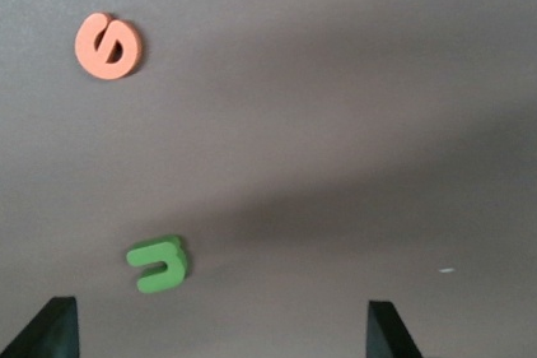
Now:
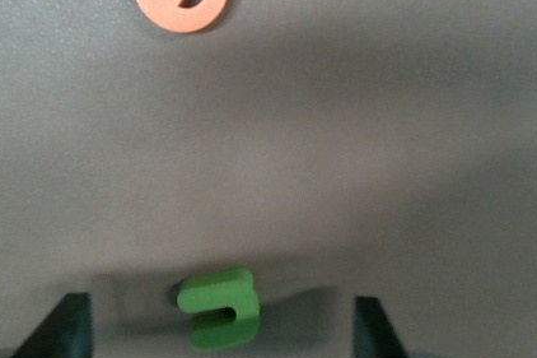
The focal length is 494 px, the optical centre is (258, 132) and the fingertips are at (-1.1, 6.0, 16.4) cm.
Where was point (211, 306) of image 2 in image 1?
[150, 261]
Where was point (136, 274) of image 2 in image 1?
[98, 241]
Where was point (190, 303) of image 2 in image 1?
[135, 259]
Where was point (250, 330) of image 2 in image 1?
[178, 277]
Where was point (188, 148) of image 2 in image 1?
[125, 154]
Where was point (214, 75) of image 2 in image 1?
[136, 104]
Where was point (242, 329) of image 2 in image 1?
[173, 276]
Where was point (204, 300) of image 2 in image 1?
[145, 256]
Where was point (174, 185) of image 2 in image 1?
[119, 179]
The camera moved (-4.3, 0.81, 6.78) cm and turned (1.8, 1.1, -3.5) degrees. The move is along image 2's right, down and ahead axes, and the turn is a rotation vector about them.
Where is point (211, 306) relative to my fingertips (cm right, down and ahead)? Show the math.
Match in image 1: (150, 261)
Lens distortion: small
Corrected for the turn = (150, 261) rotated by (-1.8, -1.1, 3.5) degrees = (131, 271)
Shift in x = 131 - 211 = -80 px
Pixels from centre = 131 - 258 = -127 px
Depth = (focal length * move right - pixels from centre * move ahead) / shift = (494 * (-4.3) - (-127) * 6.78) / (-80) = (-2124.2 - (-861.06)) / (-80) = -1263.14 / (-80) = 15.8 cm
Right of the camera = (x - centre x) * depth / focal length = (211 - 258) * 15.8 / 494 = -1.5 cm
Down from the camera = (y - centre y) * depth / focal length = (306 - 132) * 15.8 / 494 = 5.6 cm
Offset = (right, down, depth) - fingertips = (-1.5, 5.6, 15.8) - (-1.1, 6.0, 16.4) = (-0.4, -0.4, -0.6) cm
If I closed now, would that point be between the fingertips? yes
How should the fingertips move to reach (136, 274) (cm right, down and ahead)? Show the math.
Match in image 1: (98, 241)
Lens distortion: small
Corrected for the turn = (98, 241) rotated by (-1.8, -1.1, 3.5) degrees = (79, 248)
Shift in x = 79 - 136 = -57 px
Pixels from centre = 79 - 258 = -179 px
Depth = (focal length * move right - pixels from centre * move ahead) / shift = (494 * (-4.3) - (-179) * 6.78) / (-57) = (-2124.2 - (-1213.62)) / (-57) = -910.58 / (-57) = 16.0 cm
Right of the camera = (x - centre x) * depth / focal length = (136 - 258) * 16.0 / 494 = -4.0 cm
Down from the camera = (y - centre y) * depth / focal length = (274 - 132) * 16.0 / 494 = 4.6 cm
Offset = (right, down, depth) - fingertips = (-4.0, 4.6, 16.0) - (-1.1, 6.0, 16.4) = (-2.9, -1.4, -0.4) cm
If I closed now, would that point be between the fingertips? maybe
